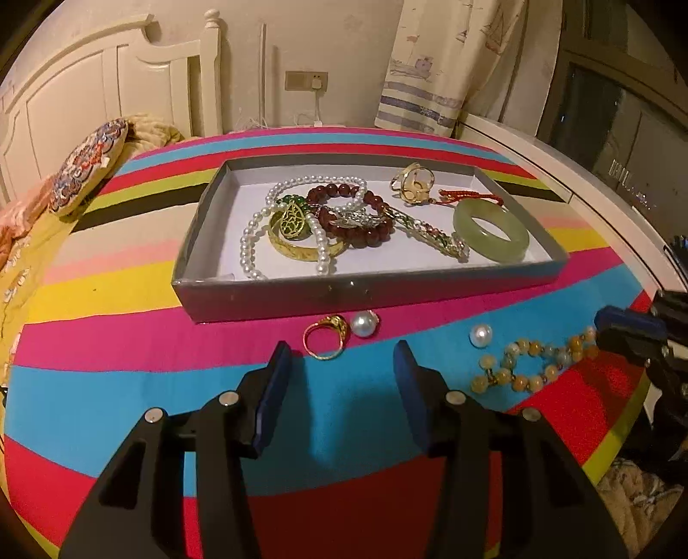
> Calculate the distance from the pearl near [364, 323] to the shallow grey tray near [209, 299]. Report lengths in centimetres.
Approximately 8.1 cm
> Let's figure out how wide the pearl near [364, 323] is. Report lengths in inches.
Approximately 0.5 in
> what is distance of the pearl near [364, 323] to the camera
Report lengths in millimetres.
Approximately 136 mm
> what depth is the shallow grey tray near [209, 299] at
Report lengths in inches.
Approximately 4.8 in
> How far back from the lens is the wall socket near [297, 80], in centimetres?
Approximately 83.3 cm
